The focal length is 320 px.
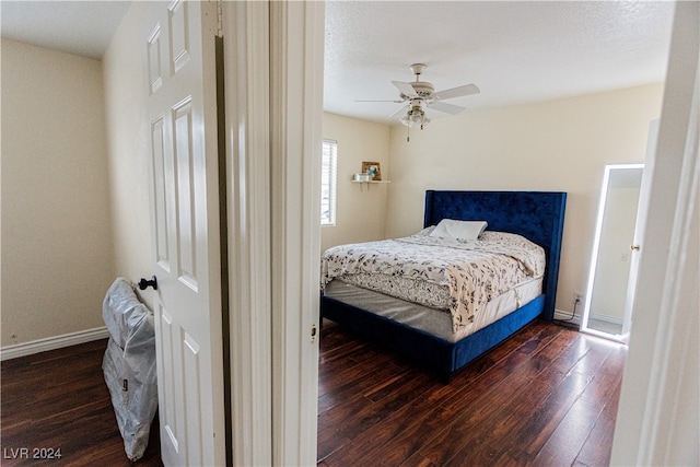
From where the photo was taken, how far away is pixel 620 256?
11.2ft

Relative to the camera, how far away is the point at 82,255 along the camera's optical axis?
2707mm

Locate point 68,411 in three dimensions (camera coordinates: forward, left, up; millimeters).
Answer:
(1919, 1699, -1075)

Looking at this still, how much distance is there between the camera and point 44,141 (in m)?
2.48

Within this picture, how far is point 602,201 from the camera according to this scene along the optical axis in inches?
126

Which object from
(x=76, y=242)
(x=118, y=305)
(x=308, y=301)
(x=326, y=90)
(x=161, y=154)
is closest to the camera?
(x=308, y=301)

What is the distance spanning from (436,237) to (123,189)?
10.7 ft

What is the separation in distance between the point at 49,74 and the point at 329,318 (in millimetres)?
3056

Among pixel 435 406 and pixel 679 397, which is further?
pixel 435 406

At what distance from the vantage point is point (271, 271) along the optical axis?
2.88ft

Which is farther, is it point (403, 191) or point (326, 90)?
point (403, 191)

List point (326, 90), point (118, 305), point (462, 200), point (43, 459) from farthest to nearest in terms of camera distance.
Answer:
point (462, 200) → point (326, 90) → point (118, 305) → point (43, 459)

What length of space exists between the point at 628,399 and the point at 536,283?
11.2 ft

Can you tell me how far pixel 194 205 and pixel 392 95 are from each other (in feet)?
10.1

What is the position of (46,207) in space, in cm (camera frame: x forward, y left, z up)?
(254, 242, 21)

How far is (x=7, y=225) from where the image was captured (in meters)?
2.41

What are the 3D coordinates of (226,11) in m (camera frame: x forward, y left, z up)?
(0.84, 0.32, 0.58)

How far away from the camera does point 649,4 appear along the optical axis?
1737mm

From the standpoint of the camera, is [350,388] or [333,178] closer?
[350,388]

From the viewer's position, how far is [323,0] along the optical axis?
33.7 inches

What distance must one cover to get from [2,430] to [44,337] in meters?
1.05

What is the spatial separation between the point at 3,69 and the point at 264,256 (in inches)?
116

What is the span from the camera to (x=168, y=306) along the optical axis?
1.26 meters
